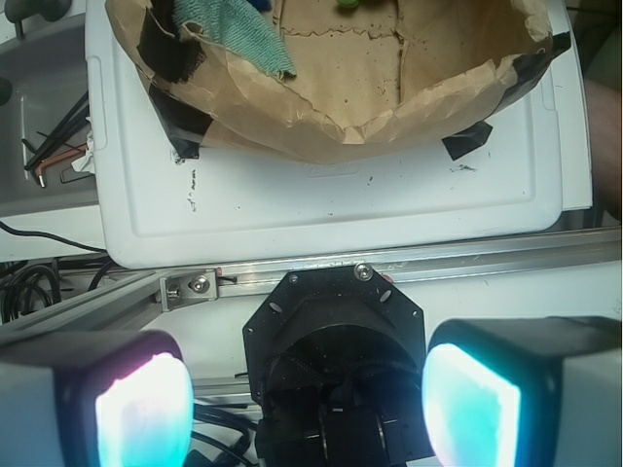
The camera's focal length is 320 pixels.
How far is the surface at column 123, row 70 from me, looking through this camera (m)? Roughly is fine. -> 0.29m.
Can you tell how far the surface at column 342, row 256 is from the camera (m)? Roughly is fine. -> 0.28m.
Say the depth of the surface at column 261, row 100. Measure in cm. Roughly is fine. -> 15cm.
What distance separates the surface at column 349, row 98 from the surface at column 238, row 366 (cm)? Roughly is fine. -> 26cm.
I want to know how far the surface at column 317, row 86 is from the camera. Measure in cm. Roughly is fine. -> 26cm.
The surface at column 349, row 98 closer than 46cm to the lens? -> Yes.
